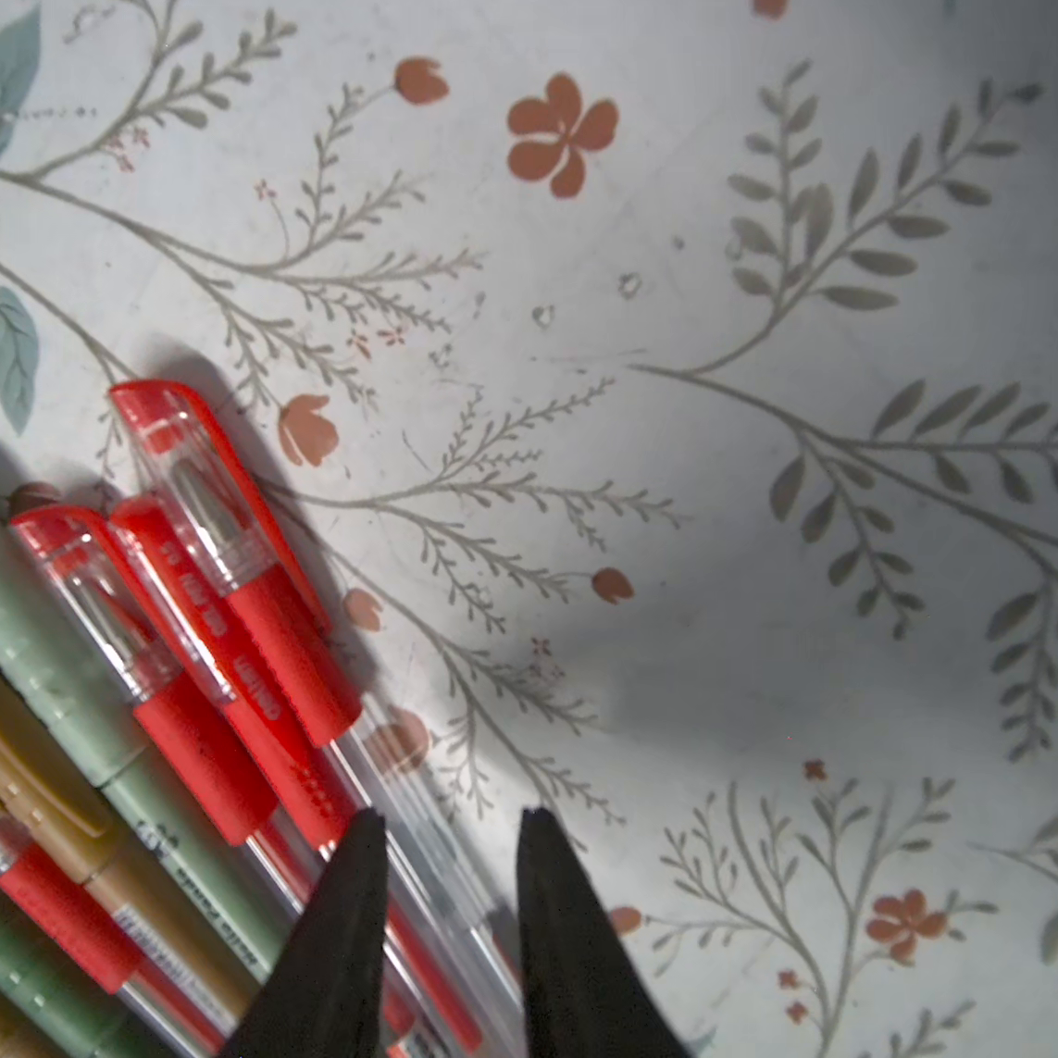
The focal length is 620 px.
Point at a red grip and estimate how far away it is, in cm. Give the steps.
Pixel: (59, 905)
Opposite edges: (15, 863), (131, 976)
Size in pixels = sqrt((131 - 15)^2 + (976 - 863)^2) = 162 px
Actual size: about 2.9 cm
Depth = focal length * actual size / size in pixels = 620 * 2.9 / 162 = 11.1 cm
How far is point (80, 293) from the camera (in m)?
0.107
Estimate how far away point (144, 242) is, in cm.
10.5
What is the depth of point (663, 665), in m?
0.109
